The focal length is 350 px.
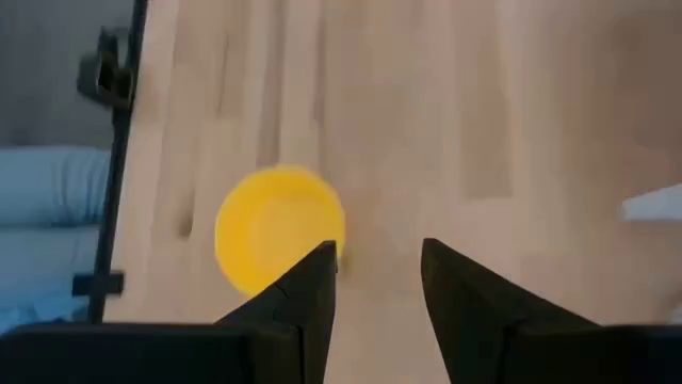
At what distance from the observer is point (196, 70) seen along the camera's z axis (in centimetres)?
40.9

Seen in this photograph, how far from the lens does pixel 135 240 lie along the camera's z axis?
1.224 ft

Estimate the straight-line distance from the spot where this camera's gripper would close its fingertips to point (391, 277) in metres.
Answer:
0.234

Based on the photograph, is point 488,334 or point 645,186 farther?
point 645,186

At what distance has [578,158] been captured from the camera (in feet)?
1.100

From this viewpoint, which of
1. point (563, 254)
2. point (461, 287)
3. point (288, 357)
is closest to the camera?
point (288, 357)

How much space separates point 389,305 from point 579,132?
253 mm

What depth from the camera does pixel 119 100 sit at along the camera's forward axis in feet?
1.251

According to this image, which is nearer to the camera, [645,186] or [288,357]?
[288,357]

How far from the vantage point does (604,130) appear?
33.8cm

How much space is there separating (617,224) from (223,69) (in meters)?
0.439

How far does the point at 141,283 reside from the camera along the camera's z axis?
1.188ft

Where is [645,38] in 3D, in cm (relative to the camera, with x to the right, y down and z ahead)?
(31.0, -16.0, 35.3)

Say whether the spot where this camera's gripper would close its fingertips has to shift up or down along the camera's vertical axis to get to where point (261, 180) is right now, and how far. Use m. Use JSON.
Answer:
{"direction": "up", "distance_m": 0.031}

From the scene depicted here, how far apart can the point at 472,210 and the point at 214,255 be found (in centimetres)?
26.4

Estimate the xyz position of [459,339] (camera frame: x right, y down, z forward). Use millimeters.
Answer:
(26, 33, 78)

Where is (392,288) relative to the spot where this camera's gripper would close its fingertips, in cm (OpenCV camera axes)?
(3.7, 7.1, 22.1)

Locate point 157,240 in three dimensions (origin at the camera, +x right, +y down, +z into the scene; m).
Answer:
(-0.199, 0.049, 0.370)

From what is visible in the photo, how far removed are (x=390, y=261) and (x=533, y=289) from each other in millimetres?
132

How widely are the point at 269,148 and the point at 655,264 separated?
383 millimetres

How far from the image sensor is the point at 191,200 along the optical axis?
0.375 m

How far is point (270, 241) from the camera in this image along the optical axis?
0.349 meters

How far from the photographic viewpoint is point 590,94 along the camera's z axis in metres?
0.347

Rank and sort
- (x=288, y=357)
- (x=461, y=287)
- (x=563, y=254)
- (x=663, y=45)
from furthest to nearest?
(x=663, y=45) → (x=563, y=254) → (x=461, y=287) → (x=288, y=357)

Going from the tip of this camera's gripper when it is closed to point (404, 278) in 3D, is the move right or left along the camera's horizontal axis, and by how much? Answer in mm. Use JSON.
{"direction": "right", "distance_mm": 48}

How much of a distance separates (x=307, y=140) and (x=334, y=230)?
10.5 cm
